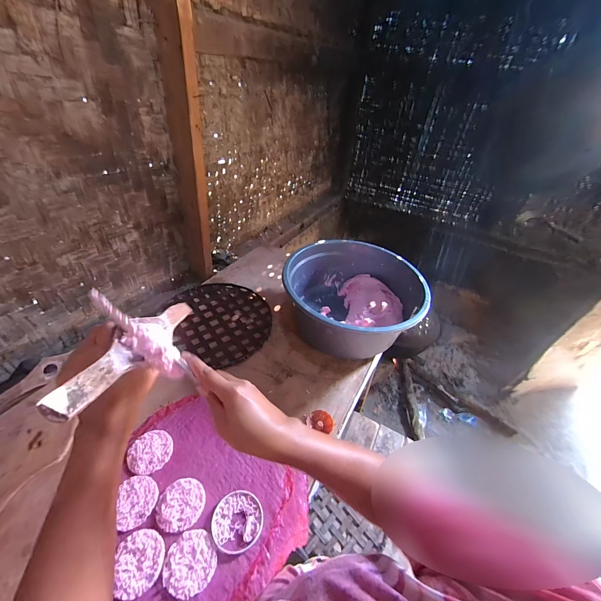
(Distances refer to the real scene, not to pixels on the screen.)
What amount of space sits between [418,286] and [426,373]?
1304 mm

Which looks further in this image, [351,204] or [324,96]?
[351,204]

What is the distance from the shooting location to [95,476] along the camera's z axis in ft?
0.95

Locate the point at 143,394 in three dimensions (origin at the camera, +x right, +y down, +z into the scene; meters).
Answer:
(-0.195, 0.118, 0.340)

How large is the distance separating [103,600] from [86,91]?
89.9 centimetres

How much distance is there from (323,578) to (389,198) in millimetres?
2076

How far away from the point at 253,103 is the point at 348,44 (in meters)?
0.95

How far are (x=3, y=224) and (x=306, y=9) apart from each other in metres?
1.42

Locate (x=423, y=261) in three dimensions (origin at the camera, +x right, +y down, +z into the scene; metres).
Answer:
(0.791, -0.252, 1.760)

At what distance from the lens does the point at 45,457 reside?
0.34 m

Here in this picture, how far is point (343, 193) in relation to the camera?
2.07 metres

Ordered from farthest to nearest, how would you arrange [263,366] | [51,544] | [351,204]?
1. [351,204]
2. [263,366]
3. [51,544]

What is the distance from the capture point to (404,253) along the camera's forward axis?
2092 mm

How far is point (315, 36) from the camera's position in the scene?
4.138 feet

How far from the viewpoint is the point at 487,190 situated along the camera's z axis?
171.8 centimetres

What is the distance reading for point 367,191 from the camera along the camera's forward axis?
202.6cm

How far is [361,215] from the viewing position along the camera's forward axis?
211.4 cm

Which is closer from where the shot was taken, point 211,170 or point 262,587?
point 262,587

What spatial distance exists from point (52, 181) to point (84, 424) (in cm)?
64.6

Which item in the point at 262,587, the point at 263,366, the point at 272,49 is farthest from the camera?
the point at 272,49

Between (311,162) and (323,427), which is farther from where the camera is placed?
(311,162)

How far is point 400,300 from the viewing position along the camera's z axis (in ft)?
2.91

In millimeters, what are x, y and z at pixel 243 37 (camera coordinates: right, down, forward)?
(-182, -838, 869)
